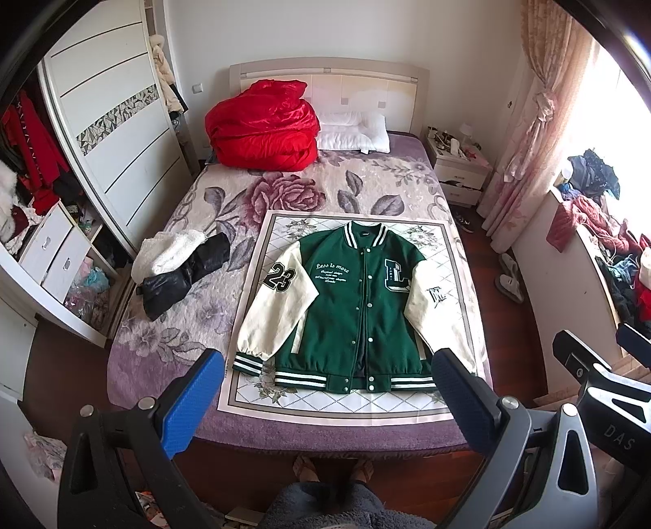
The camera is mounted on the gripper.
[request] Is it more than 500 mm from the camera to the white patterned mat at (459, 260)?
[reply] yes
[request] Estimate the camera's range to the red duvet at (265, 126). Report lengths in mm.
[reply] 1074
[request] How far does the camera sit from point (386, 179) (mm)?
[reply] 1237
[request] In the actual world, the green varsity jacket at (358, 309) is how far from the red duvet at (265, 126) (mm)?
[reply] 1005
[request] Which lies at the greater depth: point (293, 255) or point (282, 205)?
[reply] point (282, 205)
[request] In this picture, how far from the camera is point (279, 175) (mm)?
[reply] 1242
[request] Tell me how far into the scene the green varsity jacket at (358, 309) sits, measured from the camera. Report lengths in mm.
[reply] 817
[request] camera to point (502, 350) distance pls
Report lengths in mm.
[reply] 1131
